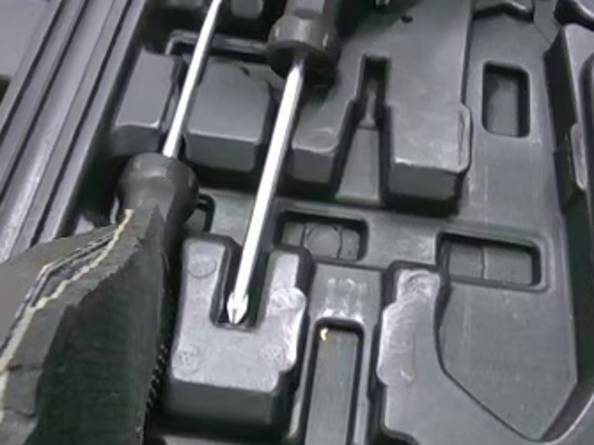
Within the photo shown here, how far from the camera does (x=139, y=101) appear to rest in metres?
0.207

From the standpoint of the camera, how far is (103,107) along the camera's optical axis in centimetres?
20.1

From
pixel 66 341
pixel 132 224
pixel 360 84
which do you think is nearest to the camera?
pixel 66 341

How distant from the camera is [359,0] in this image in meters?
0.232

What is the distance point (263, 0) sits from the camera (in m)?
0.231

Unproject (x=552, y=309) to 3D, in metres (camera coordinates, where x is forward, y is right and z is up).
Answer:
(0.173, 0.066, -0.022)

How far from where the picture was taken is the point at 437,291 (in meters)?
0.168

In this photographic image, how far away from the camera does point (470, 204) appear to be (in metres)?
0.195

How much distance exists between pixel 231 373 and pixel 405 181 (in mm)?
73

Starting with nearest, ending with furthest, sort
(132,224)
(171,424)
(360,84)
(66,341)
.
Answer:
(66,341) < (132,224) < (171,424) < (360,84)

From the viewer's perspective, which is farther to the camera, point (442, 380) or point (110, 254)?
point (442, 380)

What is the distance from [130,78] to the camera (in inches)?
8.40

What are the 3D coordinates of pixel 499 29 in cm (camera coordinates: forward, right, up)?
(23.9, 6.9, 6.6)

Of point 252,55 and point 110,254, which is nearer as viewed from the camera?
point 110,254

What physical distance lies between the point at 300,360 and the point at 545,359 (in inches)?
2.37

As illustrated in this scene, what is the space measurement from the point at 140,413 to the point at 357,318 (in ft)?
0.291

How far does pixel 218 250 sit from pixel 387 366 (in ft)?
0.167

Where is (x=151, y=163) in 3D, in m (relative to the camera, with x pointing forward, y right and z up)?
(0.189, -0.038, 0.015)

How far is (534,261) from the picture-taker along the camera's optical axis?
0.611ft

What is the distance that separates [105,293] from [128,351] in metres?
0.011

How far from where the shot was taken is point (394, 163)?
19.2cm

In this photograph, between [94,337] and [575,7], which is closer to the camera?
[94,337]

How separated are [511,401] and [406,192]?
0.063m
